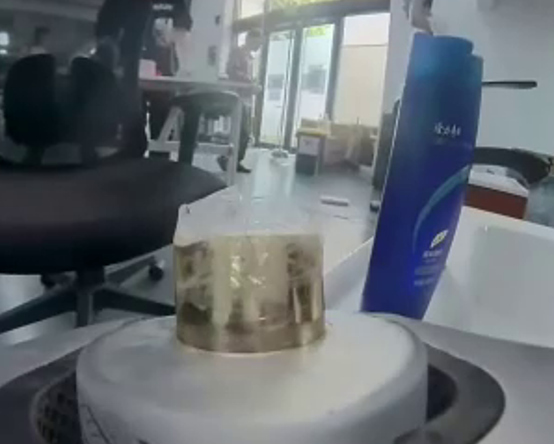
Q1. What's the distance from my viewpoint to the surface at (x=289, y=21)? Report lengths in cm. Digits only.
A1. 418.1

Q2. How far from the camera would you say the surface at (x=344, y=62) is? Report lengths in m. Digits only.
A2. 3.896

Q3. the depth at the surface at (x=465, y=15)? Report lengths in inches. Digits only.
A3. 98.8

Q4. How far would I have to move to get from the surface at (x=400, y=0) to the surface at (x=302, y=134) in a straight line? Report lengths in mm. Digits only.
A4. 2309

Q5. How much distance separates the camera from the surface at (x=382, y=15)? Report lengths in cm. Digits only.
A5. 332.5

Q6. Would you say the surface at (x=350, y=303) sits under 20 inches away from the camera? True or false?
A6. true

